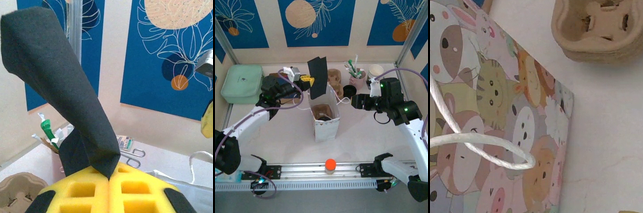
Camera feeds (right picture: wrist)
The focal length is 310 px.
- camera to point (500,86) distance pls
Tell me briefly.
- The distance between the lens and point (500,86) is 9.3 inches.
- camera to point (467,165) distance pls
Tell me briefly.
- The distance between the lens and point (467,165) is 7.8 inches.
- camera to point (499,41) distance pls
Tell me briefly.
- The distance between the lens and point (499,41) is 9.6 inches.
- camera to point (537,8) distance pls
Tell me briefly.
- The distance between the lens and point (537,8) is 18.9 inches.
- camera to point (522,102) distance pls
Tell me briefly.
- The distance between the lens and point (522,102) is 10.5 inches.
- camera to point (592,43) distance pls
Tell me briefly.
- The distance between the lens and point (592,43) is 13.1 inches.
